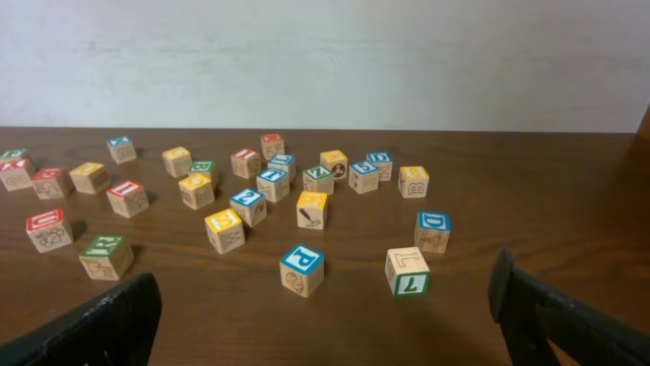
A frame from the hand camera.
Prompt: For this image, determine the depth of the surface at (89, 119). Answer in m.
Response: Approximately 0.624 m.

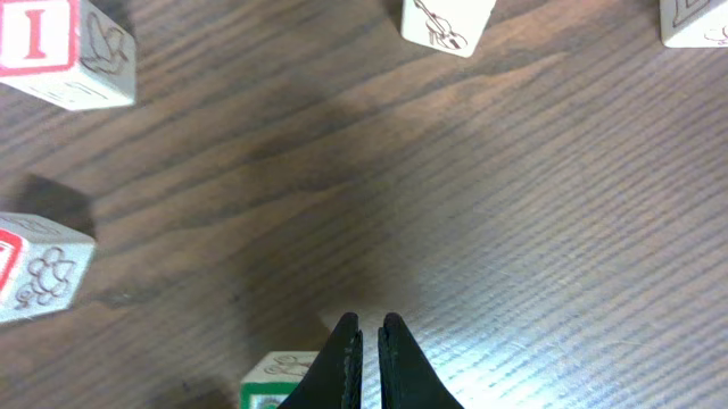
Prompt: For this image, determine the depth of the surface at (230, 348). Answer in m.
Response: Approximately 0.142 m.

